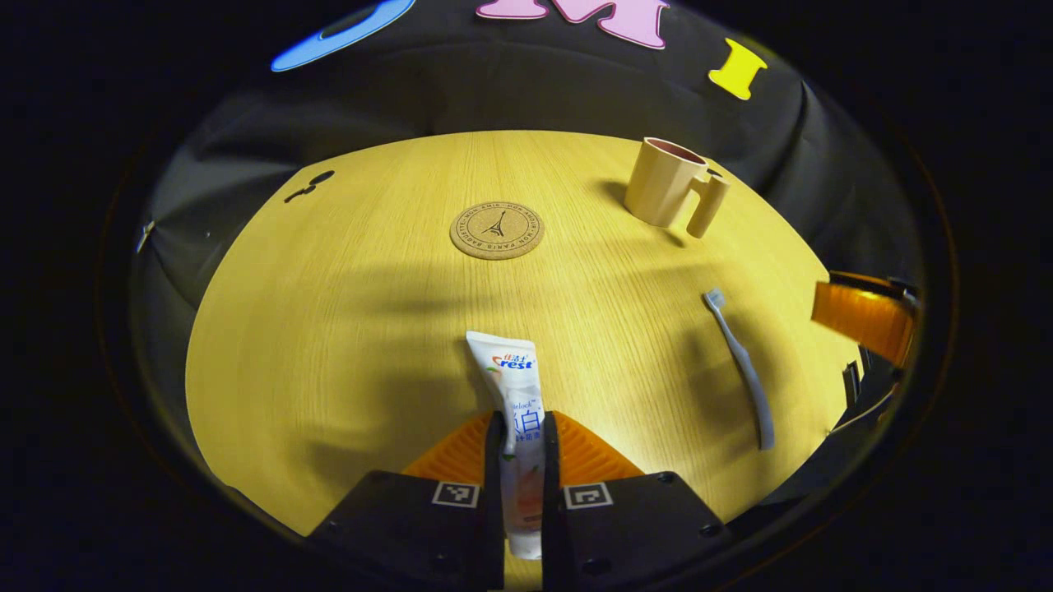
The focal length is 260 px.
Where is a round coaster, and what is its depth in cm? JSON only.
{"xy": [498, 228], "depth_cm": 24.5}
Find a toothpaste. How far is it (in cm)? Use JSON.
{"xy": [506, 356], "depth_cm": 14.0}
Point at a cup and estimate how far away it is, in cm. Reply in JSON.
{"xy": [670, 171], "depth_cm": 20.9}
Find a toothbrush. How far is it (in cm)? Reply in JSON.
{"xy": [714, 297], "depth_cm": 21.5}
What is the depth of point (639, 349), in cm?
18.5
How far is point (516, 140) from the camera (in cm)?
39.8
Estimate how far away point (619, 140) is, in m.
0.458
